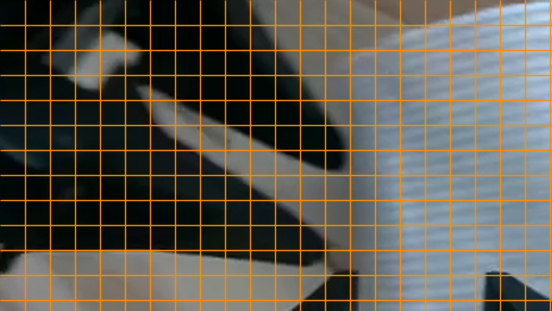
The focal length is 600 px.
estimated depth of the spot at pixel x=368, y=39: 0.211 metres
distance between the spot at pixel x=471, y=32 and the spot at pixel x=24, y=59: 0.099 metres
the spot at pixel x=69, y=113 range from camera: 0.131 metres
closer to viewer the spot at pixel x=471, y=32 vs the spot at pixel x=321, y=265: the spot at pixel x=471, y=32
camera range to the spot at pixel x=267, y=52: 0.184 metres
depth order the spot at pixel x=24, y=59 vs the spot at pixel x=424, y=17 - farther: the spot at pixel x=424, y=17
